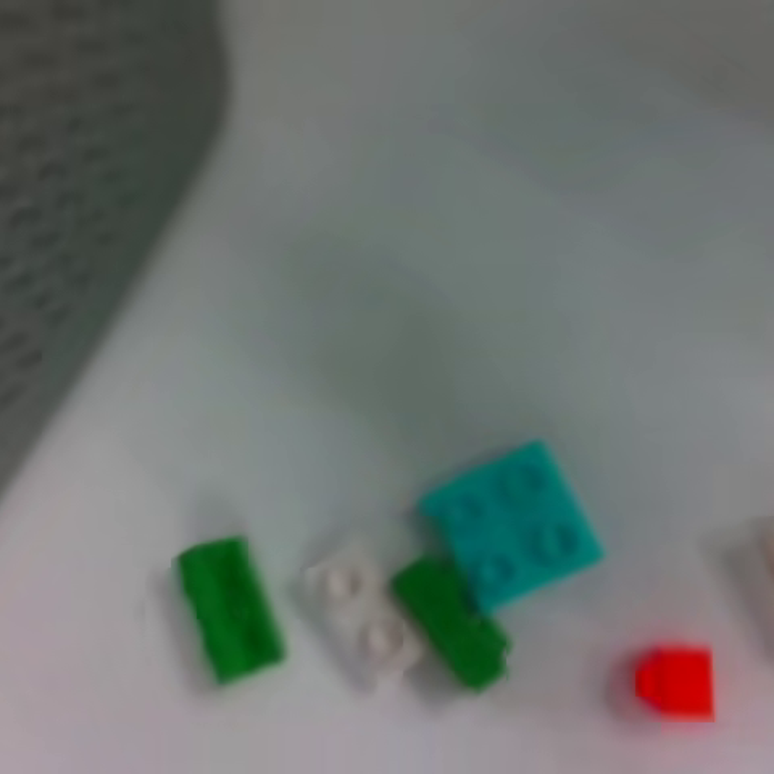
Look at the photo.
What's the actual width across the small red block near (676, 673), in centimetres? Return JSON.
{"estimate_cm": 1.6}
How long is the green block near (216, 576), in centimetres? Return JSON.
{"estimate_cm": 3.0}
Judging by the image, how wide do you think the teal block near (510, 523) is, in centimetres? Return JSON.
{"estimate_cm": 3.0}
